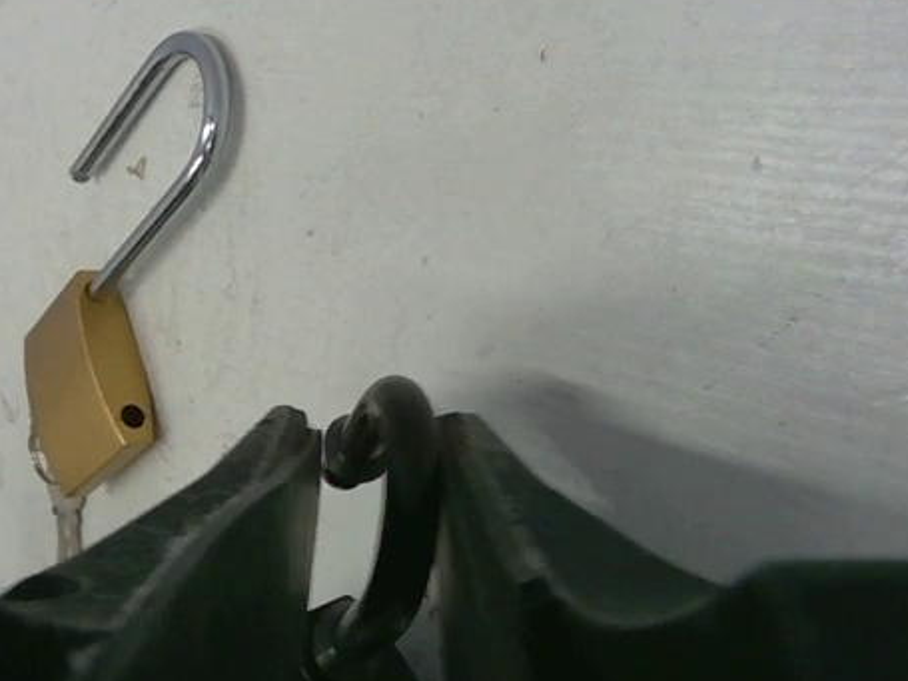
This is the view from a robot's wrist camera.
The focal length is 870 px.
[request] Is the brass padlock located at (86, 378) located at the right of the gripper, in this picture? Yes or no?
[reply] No.
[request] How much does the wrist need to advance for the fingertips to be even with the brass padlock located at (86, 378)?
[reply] Around 67 mm.
